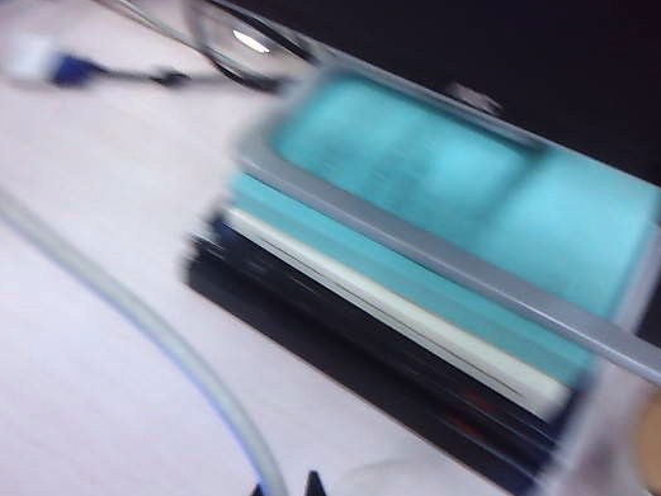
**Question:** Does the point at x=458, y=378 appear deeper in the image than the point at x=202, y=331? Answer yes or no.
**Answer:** no

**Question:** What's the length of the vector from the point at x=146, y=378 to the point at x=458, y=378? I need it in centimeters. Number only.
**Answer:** 21.1

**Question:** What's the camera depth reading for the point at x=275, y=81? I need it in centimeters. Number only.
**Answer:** 57.8

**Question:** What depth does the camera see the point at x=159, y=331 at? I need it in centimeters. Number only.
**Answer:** 41.2

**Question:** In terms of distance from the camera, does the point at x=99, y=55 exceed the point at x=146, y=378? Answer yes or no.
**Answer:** yes

